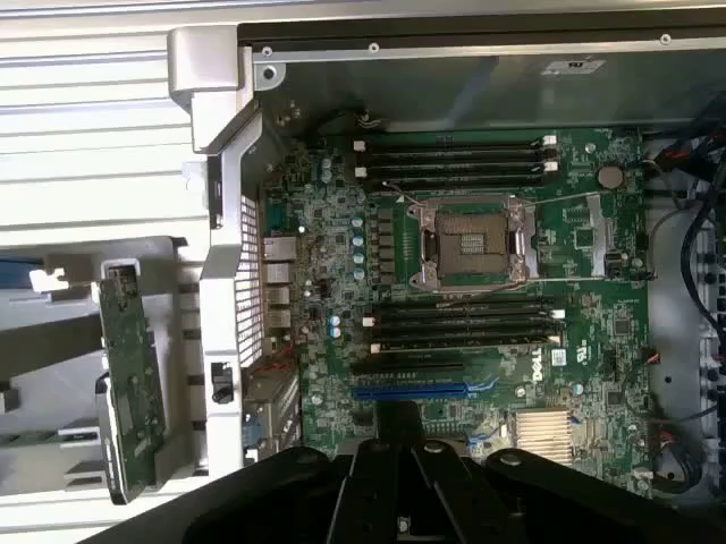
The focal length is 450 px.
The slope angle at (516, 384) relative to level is 2 degrees.
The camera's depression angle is 88 degrees.
